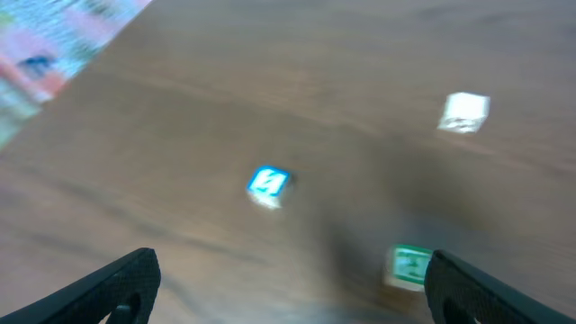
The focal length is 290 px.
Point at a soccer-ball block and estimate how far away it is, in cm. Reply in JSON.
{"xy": [266, 184], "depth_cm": 29.8}
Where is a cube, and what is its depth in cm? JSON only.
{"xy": [466, 108], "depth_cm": 31.8}
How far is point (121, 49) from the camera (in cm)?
51.4
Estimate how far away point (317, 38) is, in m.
0.460
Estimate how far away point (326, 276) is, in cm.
27.4
